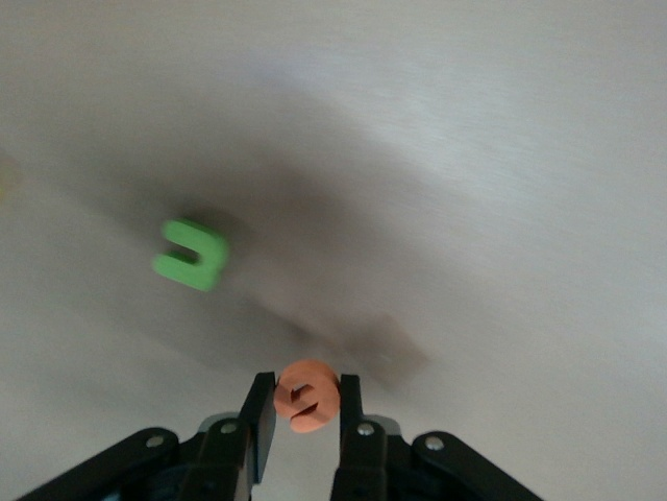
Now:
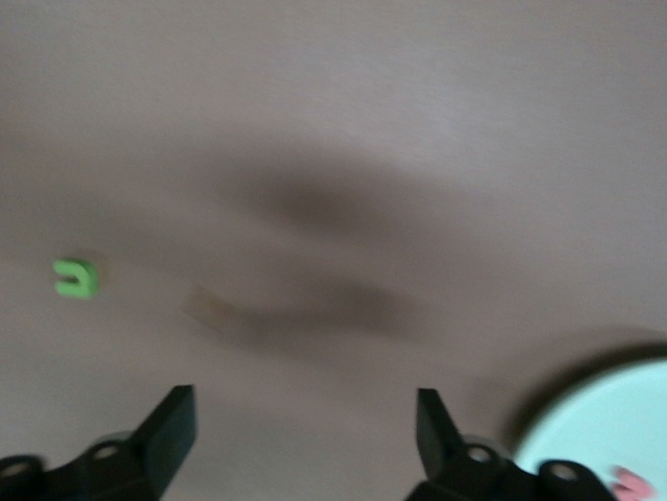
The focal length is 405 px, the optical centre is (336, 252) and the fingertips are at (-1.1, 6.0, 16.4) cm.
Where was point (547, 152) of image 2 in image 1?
out of view
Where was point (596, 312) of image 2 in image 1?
out of view
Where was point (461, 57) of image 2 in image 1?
out of view
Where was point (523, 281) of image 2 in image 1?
out of view
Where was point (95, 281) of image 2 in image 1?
[223, 264]
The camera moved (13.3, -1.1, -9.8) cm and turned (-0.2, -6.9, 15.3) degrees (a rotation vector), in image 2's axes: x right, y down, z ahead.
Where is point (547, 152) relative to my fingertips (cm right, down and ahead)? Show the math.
Same point in image 1: out of view, so can't triangulate
Estimated depth ≈ 22.7 cm
Right of the camera ≈ 12.0 cm
Down from the camera ≈ -5.6 cm
Offset = (right, down, depth) − fingertips = (12.0, -5.6, 22.7) − (-1.1, 6.0, 16.4) = (13.1, -11.6, 6.3) cm
Would the fingertips close on that exact spot? no
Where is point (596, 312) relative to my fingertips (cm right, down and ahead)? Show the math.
Same point in image 1: out of view, so can't triangulate
Estimated depth ≈ 24.6 cm
Right of the camera ≈ 16.0 cm
Down from the camera ≈ 3.7 cm
Offset = (right, down, depth) − fingertips = (16.0, 3.7, 24.6) − (-1.1, 6.0, 16.4) = (17.1, -2.3, 8.2) cm
Would the fingertips close on that exact spot? no
